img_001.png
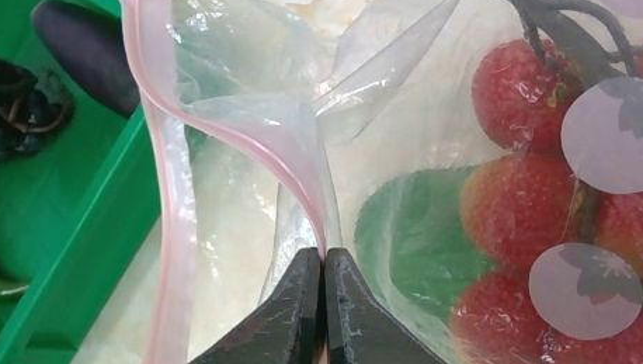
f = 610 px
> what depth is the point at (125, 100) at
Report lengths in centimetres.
37.7 centimetres
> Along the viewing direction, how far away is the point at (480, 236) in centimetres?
15.2 centimetres
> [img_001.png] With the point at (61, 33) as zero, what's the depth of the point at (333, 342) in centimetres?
-32.1 centimetres
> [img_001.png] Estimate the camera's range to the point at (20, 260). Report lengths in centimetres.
43.7 centimetres
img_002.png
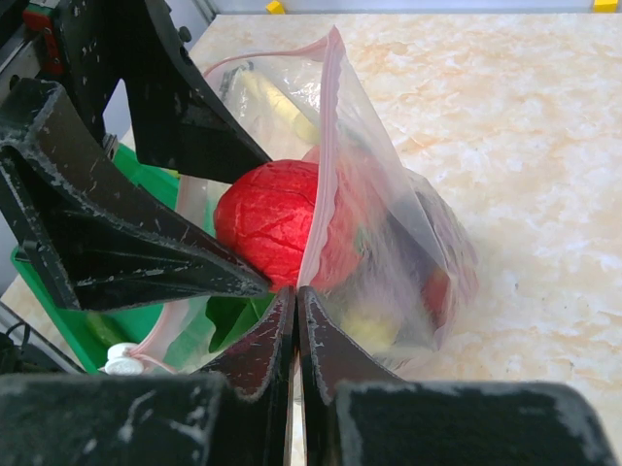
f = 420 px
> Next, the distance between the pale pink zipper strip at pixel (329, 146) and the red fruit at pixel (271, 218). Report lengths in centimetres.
4.0 centimetres
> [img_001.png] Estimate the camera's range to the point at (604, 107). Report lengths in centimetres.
13.6 centimetres
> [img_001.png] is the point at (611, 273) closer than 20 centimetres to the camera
yes
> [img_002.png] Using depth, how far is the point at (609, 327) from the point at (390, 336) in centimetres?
26.8 centimetres
